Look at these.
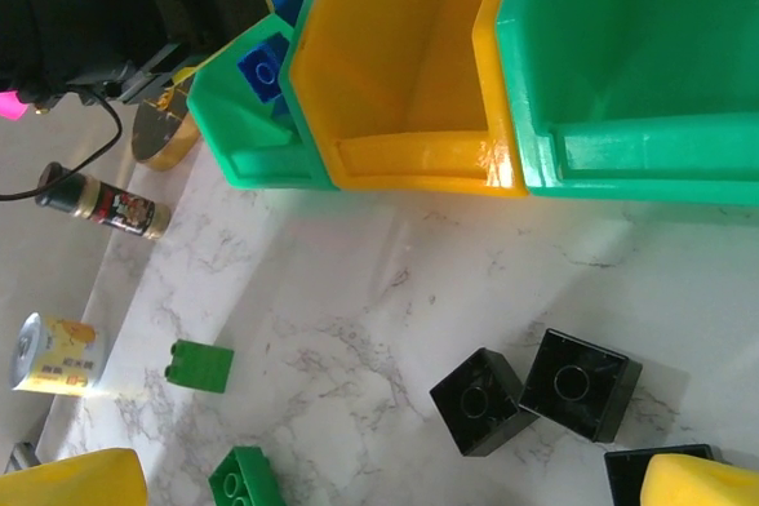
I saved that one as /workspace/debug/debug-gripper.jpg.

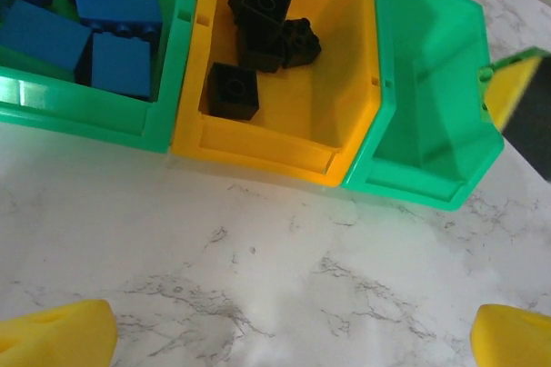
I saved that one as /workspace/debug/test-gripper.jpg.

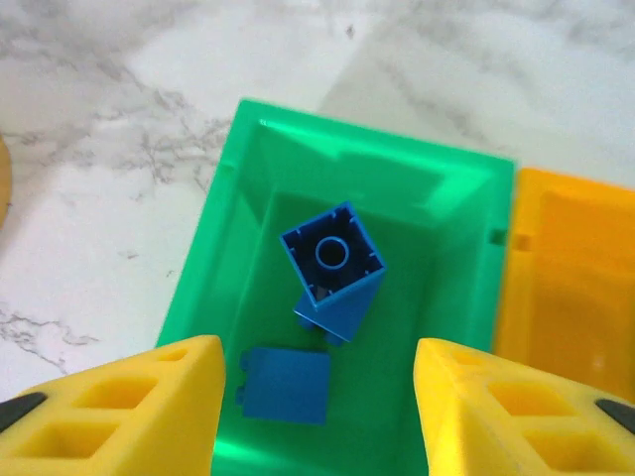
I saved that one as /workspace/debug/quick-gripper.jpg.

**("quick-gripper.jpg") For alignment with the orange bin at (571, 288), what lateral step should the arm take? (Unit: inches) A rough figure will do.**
6 inches to the right.

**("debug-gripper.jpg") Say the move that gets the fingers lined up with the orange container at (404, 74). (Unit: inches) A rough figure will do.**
0 inches to the right, 2 inches up.

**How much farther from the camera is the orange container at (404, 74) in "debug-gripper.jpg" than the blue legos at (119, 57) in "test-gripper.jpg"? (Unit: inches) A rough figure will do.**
4 inches.

